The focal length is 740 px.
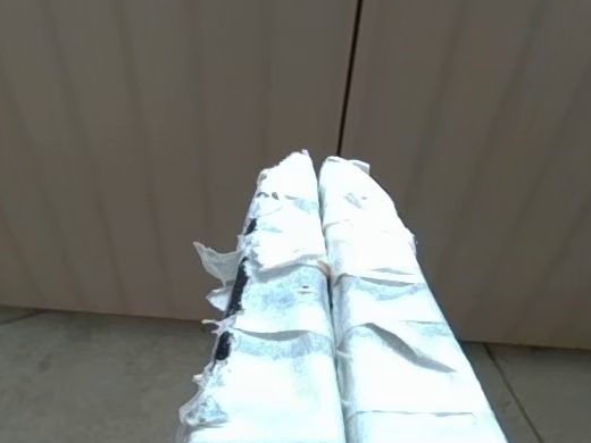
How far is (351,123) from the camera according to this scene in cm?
53.3

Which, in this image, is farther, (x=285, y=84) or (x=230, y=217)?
(x=230, y=217)

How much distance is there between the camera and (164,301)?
0.765 metres

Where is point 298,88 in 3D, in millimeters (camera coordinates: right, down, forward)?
(1, -90, 507)

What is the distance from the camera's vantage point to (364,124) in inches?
21.03

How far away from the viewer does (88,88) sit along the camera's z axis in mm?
514

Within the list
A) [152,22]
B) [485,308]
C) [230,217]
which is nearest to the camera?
[152,22]

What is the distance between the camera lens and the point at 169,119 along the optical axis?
1.765ft

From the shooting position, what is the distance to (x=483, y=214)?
615 millimetres

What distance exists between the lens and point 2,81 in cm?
51.1

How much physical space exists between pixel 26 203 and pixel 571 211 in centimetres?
45.4

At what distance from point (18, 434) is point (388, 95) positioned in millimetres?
527

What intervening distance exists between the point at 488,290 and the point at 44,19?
0.462 metres

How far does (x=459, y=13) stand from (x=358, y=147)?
0.443ft

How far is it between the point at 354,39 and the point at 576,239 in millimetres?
290

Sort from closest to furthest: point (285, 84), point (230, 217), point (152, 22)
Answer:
point (152, 22), point (285, 84), point (230, 217)

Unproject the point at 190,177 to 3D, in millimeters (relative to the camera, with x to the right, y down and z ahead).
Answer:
(-85, -34, 593)

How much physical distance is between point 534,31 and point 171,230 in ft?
1.133

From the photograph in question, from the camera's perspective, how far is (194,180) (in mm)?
596

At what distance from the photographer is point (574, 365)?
2.764 feet

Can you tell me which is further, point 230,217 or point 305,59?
point 230,217

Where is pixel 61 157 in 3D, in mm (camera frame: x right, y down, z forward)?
(-184, -50, 577)

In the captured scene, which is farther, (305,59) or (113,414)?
(113,414)
